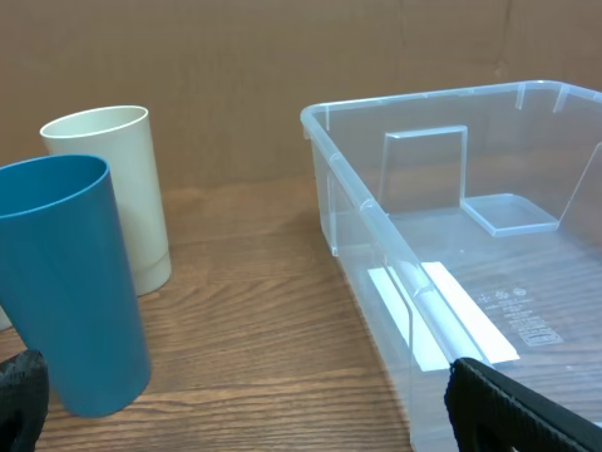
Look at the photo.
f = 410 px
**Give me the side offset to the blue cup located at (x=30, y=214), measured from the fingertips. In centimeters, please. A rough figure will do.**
Left: 11 centimeters

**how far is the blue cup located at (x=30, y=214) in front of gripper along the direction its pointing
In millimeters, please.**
111 millimeters

